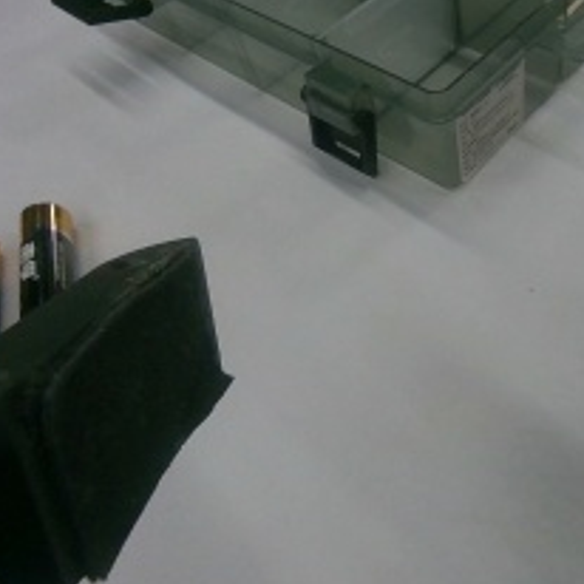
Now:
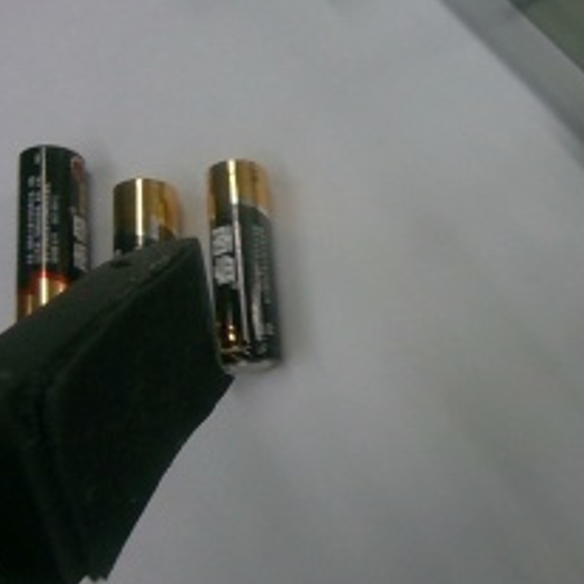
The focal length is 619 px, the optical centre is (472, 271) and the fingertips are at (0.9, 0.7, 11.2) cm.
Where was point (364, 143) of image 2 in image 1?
[149, 187]
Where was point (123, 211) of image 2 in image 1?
out of view
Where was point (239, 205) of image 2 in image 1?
[43, 229]
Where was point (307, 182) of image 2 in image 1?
[104, 220]
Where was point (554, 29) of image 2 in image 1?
[286, 95]
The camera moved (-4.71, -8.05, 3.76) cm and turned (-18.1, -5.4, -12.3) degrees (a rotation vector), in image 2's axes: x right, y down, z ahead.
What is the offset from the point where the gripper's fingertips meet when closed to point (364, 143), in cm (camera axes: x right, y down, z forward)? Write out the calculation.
Same point in image 1: (149, 187)
Lens distortion: small
Corrected for the turn = (149, 187) rotated by (18.1, 5.4, 12.3) degrees = (236, -87)
Parallax in y = -87 - 143 = -230 px
Pixels from centre = -87 - 271 = -358 px
Depth = (focal length * move down - pixels from centre * move ahead) / parallax = (619 * (-8.05) - (-358) * 3.76) / (-230) = (-4982.95 - (-1346.08)) / (-230) = -3636.87 / (-230) = 15.8 cm
Right of the camera = (x - centre x) * depth / focal length = (364 - 472) * 15.8 / 619 = -2.8 cm
Down from the camera = (y - centre y) * depth / focal length = (143 - 271) * 15.8 / 619 = -3.3 cm
Offset = (right, down, depth) - fingertips = (-2.8, -3.3, 15.8) - (0.9, 0.7, 11.2) = (-3.7, -4.0, 4.6) cm
Between the fingers? no
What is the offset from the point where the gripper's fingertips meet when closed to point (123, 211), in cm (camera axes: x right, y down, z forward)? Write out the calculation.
Same point in image 1: out of view, so can't triangulate
Depth by eye: about 14.2 cm
Right of the camera = (x - centre x) * depth / focal length = (123 - 472) * 14.2 / 619 = -8.0 cm
Down from the camera = (y - centre y) * depth / focal length = (211 - 271) * 14.2 / 619 = -1.4 cm
Offset = (right, down, depth) - fingertips = (-8.0, -1.4, 14.2) - (0.9, 0.7, 11.2) = (-8.9, -2.1, 3.0) cm
Between the fingers? no
